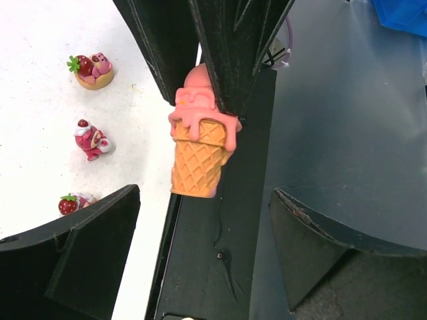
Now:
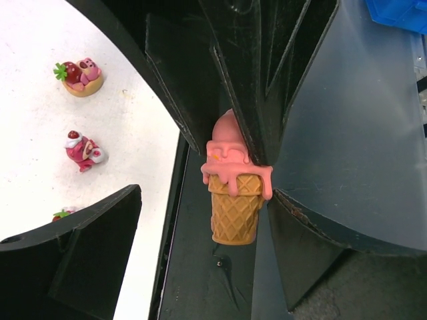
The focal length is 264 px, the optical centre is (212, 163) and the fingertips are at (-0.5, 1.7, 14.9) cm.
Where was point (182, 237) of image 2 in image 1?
[184, 227]
